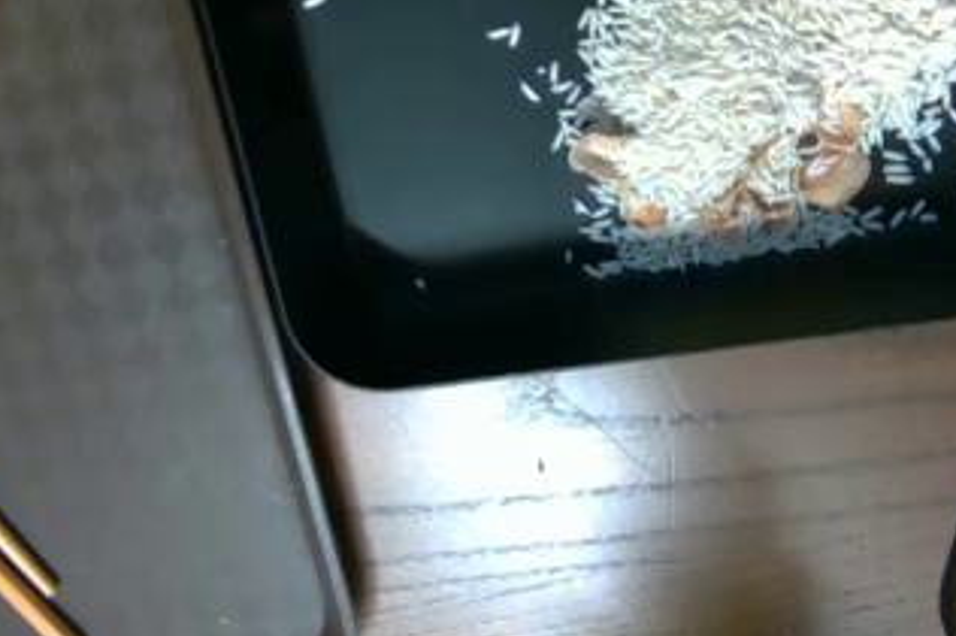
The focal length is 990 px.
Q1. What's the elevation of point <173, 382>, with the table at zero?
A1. about 0 millimeters

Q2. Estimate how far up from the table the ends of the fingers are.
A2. about 199 millimeters

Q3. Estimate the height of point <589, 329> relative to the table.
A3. about 16 millimeters

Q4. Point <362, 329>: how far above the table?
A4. about 16 millimeters

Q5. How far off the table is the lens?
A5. about 278 millimeters

